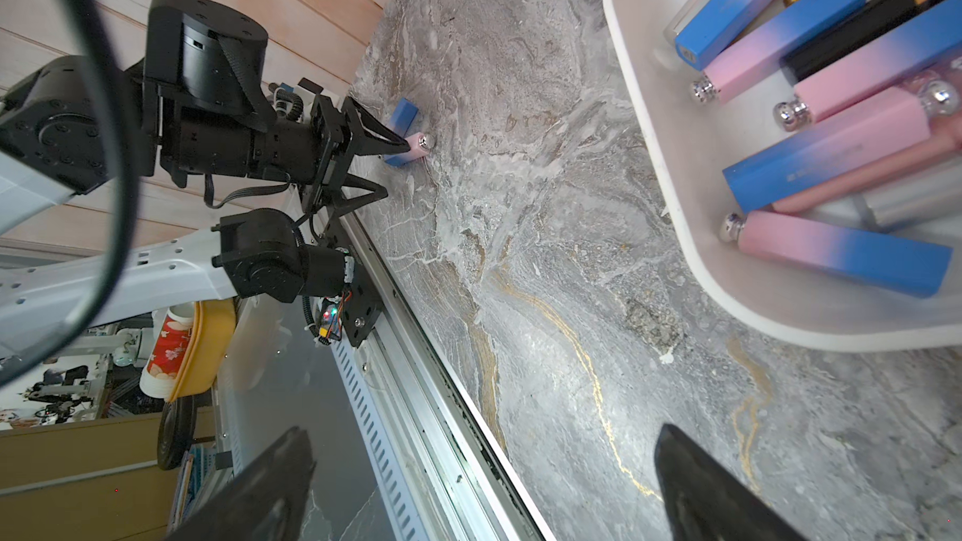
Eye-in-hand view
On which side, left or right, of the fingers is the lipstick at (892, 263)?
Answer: Right
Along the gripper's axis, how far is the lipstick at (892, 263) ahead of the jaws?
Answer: ~7.5 cm
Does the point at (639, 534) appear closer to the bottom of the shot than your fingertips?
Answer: Yes
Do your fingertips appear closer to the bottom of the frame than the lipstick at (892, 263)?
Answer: Yes
